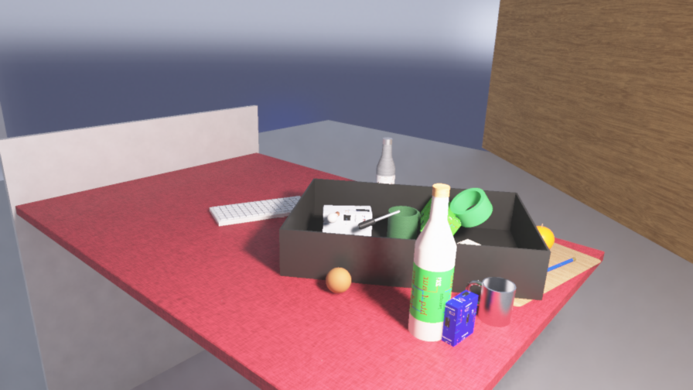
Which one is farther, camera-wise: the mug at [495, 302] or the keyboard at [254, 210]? It would be the keyboard.
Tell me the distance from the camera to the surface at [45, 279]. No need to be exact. The camera is 1688 mm from the surface at [45, 279].
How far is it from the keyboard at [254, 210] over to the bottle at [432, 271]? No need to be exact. 767 mm
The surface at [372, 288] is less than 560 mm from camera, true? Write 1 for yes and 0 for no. 0
